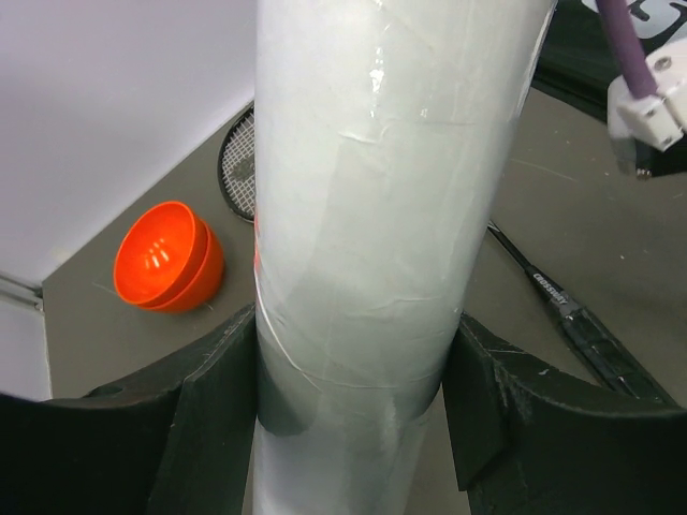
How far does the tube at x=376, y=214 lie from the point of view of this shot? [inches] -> 3.3 inches
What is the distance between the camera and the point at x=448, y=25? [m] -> 0.068 meters
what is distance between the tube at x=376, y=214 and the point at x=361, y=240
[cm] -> 0.7 centimeters
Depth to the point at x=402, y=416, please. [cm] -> 11.3 centimeters
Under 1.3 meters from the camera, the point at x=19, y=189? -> yes
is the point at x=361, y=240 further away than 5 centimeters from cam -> yes
